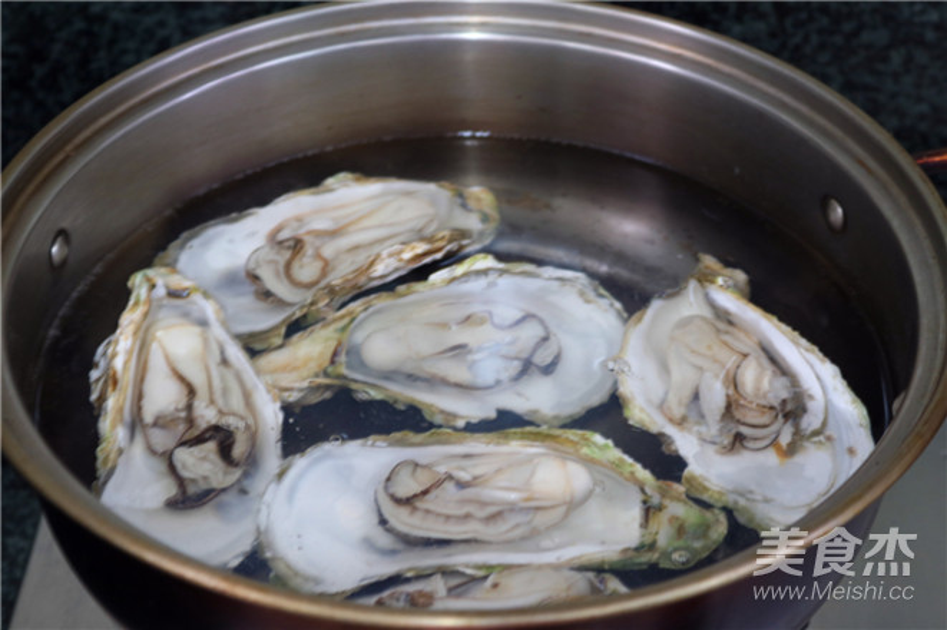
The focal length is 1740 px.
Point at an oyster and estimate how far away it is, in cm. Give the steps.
Position in the image: (474, 509)
Edge pixels: (260, 513), (719, 513)
Apparent size = 719 − 260 = 459 px
True size ≈ 12.7 cm
Distance from the camera = focal length × true size / apparent size = 1740 × 12.7 / 459 = 48.1 cm
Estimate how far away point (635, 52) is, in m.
0.58
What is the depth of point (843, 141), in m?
0.55
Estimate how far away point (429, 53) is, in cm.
59.4
